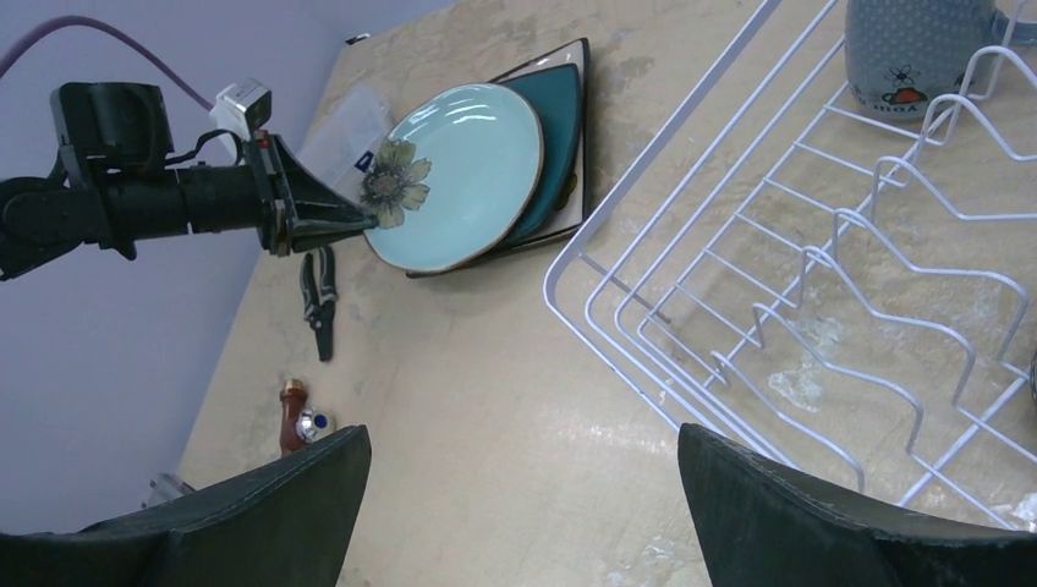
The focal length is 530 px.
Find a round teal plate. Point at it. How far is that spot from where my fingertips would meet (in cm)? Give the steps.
Where the fingertips would meet: at (519, 431), depth: about 14.6 cm
Round teal plate: at (448, 186), depth: about 51.3 cm
Forward = object depth - fingertip depth = 51.3 - 14.6 = 36.7 cm
Right of the fingertips: about -7.5 cm
Down from the fingertips: about -14.6 cm
Total distance = sqrt(forward^2 + right^2 + down^2) = sqrt(36.7^2 + (-7.5)^2 + (-14.6)^2) = 40.2 cm
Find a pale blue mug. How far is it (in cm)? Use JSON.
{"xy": [916, 39], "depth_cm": 26.5}
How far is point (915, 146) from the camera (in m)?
0.304
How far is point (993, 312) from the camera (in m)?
0.274
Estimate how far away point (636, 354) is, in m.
0.386
